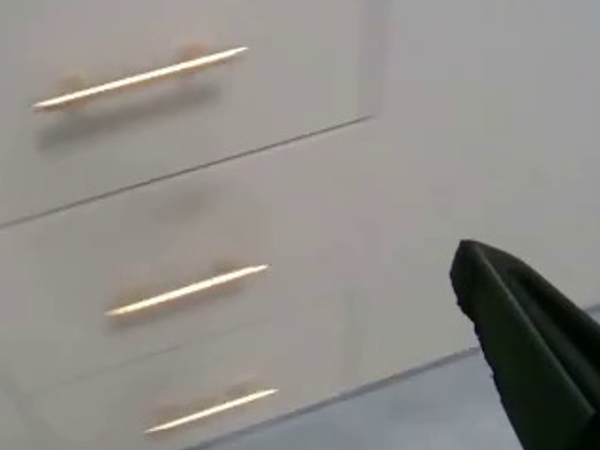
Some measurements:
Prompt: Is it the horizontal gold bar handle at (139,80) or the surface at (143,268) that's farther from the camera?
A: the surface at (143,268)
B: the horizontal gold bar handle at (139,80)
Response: A

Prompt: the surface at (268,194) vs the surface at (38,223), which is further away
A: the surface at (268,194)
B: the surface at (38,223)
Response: A

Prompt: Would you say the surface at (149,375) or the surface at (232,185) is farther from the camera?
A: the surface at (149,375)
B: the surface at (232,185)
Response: A

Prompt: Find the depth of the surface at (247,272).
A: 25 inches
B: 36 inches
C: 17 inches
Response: A

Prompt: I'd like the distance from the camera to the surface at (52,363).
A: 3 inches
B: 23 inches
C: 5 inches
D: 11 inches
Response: B

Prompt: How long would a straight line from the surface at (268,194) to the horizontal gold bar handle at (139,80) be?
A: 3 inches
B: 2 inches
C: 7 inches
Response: C

